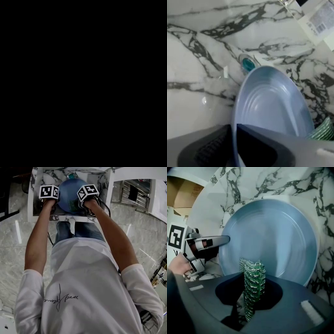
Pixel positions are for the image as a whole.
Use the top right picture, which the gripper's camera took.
Query: Please give distance of the teal drain plug at column 247, row 62 from the point at column 298, row 69. (in cm)
Result: 20.8
Query: How far from the point at column 244, row 23 is the plate at column 274, row 108 (cm)?
Result: 17.5
Query: How far away from the viewer does the point at column 244, row 23 sit (cm)?
Result: 15.7
Query: Depth of the teal drain plug at column 247, row 62 from the viewer (cm)?
Result: 20.8
Query: Who's farther from the camera here, the point at column 213, row 36 or the point at column 298, row 69?
Result: point at column 298, row 69
Query: Determine whether the point at column 247, row 49 is positioned farther from the camera than the plate at column 274, row 108. True or false?
Result: true
